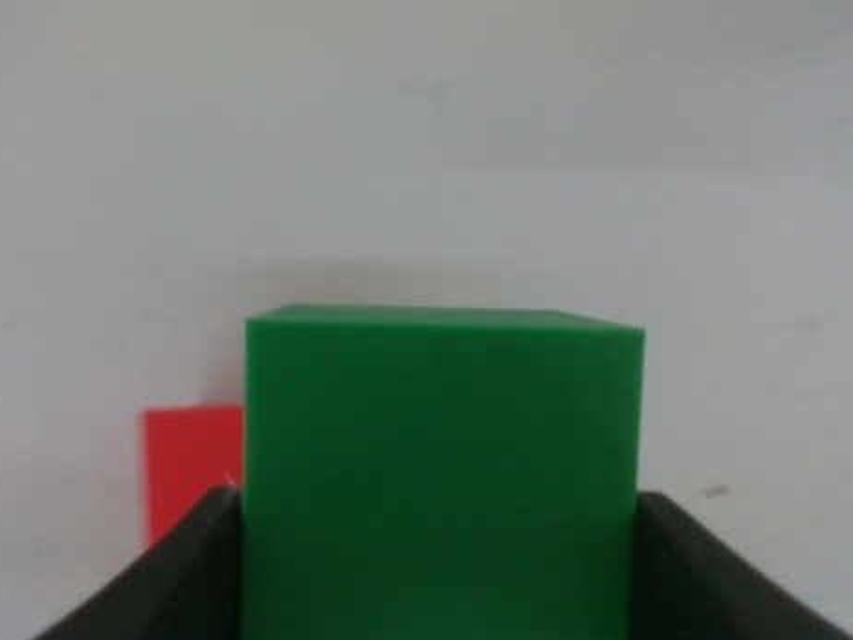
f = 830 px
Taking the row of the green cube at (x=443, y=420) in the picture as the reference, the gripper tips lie below it.
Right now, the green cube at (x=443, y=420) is 22 mm from the gripper tips.
